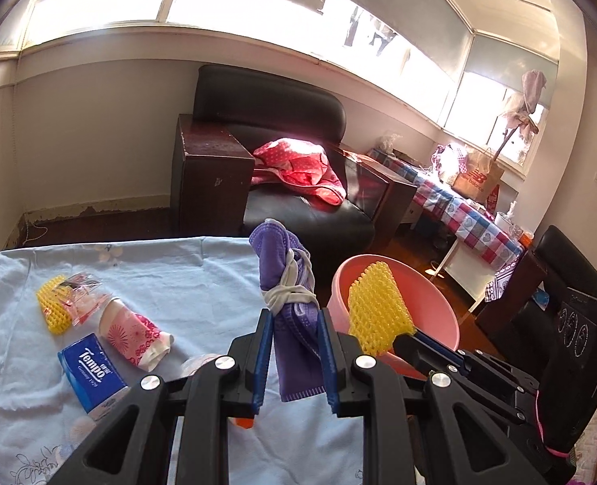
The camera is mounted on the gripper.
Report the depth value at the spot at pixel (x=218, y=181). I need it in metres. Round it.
Looks like 0.59 metres.
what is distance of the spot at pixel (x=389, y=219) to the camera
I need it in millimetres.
Depth: 1001 millimetres.
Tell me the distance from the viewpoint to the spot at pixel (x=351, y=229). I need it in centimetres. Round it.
It's roughly 92 centimetres from the lens.
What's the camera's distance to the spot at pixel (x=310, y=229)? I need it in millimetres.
That's 828 millimetres.
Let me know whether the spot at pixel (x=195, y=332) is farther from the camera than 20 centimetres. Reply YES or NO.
YES
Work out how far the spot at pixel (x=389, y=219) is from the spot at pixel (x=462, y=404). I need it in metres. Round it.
About 1.02 metres.
